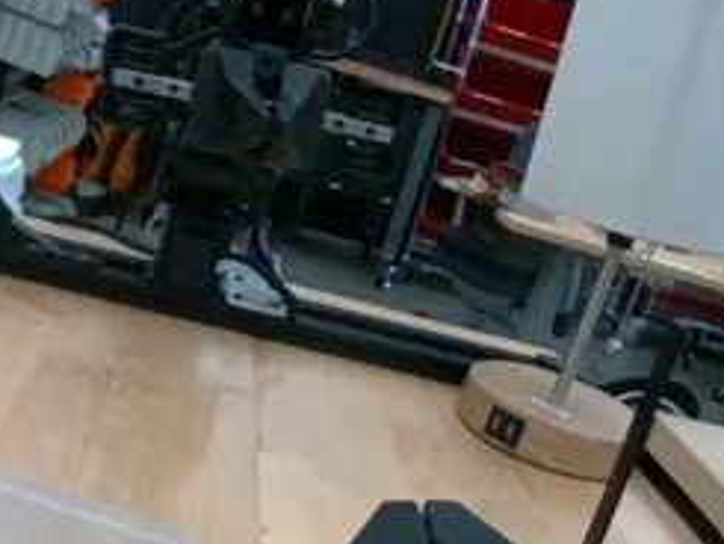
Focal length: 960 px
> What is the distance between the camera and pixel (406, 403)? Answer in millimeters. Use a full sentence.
The depth of pixel (406, 403) is 712 millimeters.
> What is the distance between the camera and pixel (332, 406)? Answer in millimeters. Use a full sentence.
The depth of pixel (332, 406) is 660 millimeters.
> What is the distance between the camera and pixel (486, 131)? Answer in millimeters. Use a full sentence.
The depth of pixel (486, 131) is 4255 millimeters.
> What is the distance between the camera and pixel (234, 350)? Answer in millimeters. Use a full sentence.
The depth of pixel (234, 350) is 708 millimeters.
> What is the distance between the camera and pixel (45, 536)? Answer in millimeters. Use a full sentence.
The depth of pixel (45, 536) is 367 millimeters.
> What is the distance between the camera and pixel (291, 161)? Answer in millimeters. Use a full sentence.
The depth of pixel (291, 161) is 576 millimeters.
